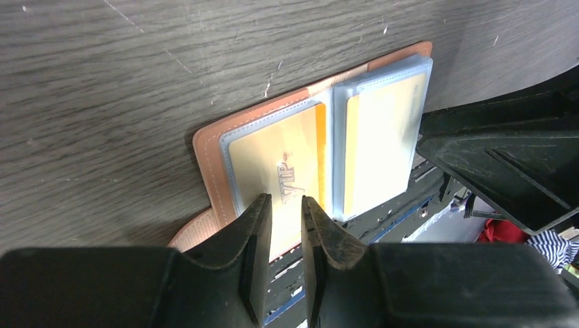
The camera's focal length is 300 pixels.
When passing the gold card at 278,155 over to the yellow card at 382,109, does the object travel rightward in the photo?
Yes
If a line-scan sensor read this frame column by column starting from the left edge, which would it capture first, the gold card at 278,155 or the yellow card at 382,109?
The gold card
